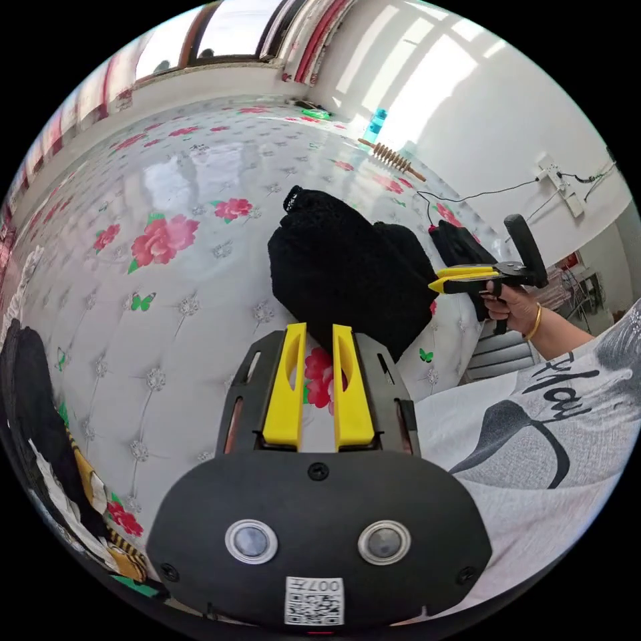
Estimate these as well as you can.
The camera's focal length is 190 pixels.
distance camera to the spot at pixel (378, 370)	8.8 cm.
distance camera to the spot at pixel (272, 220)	33.6 cm.
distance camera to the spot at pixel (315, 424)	24.2 cm.
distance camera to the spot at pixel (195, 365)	21.8 cm.
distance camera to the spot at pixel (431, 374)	33.0 cm.
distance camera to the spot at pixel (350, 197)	44.4 cm.
